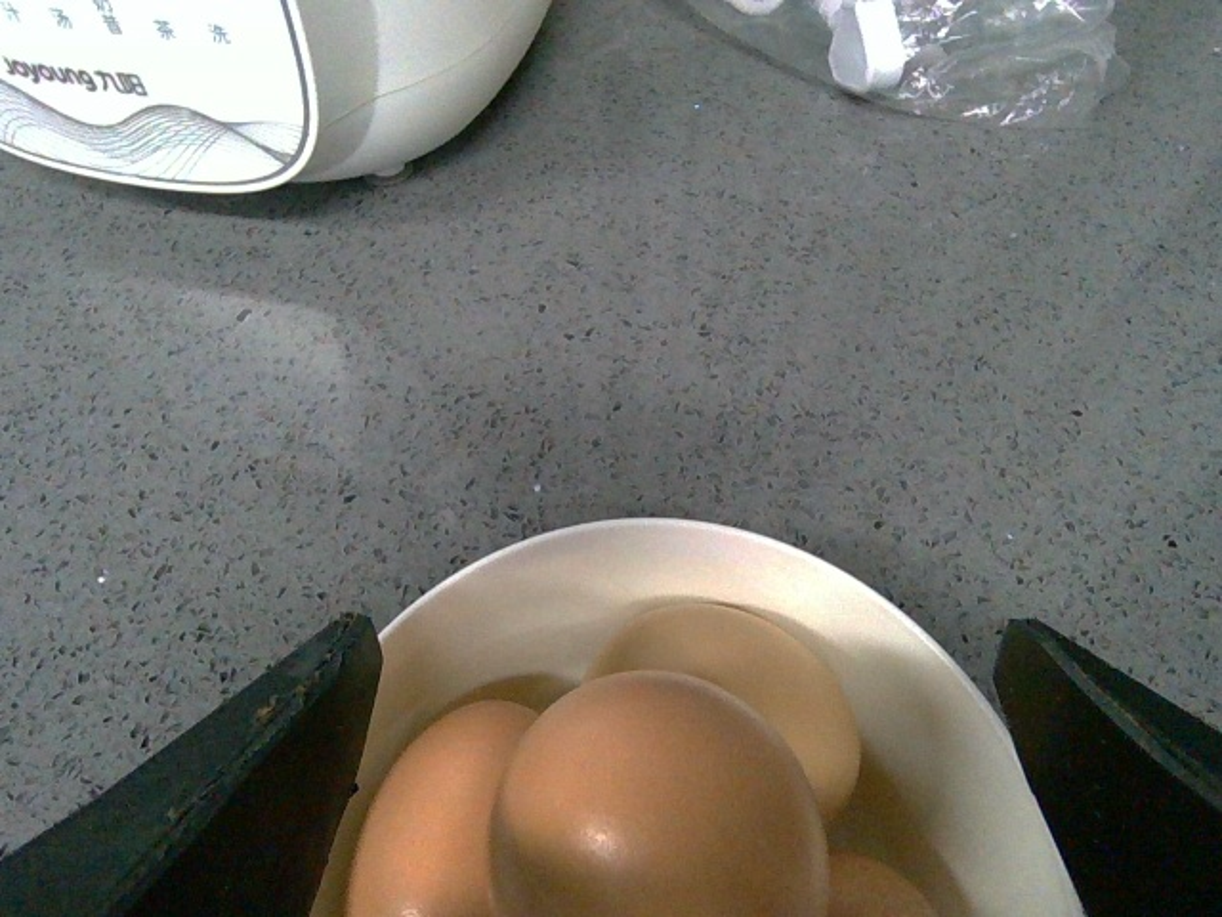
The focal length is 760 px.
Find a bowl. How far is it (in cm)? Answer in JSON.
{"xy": [944, 807], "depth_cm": 12.3}
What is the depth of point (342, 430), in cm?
21.1
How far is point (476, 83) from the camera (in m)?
0.252
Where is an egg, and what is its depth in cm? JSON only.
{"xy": [652, 801], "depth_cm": 8.0}
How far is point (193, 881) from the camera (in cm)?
6.5
